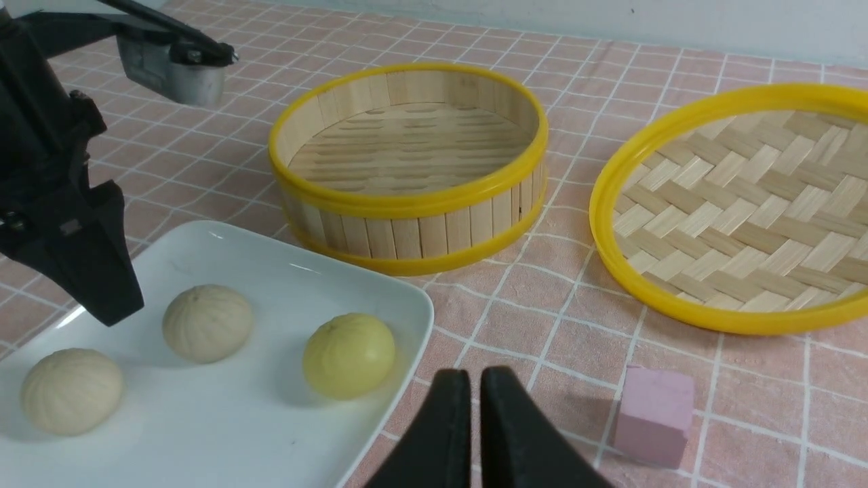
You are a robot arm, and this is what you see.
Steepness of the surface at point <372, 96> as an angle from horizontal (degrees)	90
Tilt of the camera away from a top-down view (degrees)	51
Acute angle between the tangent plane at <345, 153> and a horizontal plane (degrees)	4
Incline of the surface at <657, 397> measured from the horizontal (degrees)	2
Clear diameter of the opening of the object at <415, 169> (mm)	209
